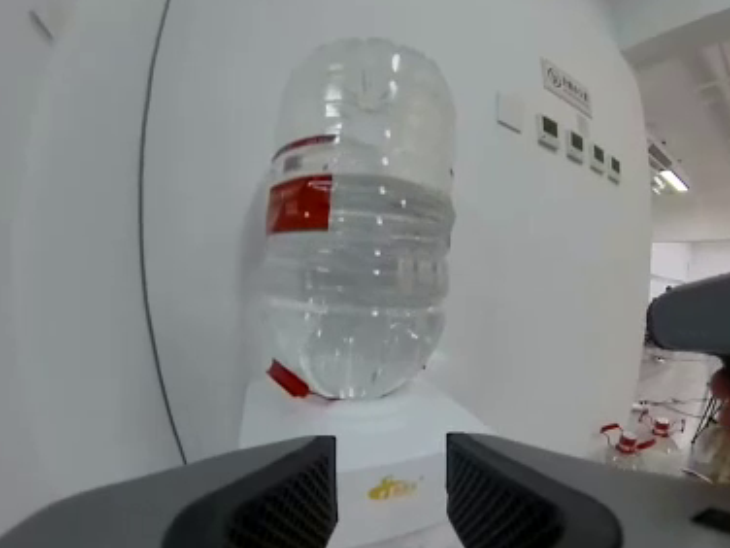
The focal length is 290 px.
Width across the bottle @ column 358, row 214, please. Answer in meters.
0.215 meters
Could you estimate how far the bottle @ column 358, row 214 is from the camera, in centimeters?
29.2 centimeters
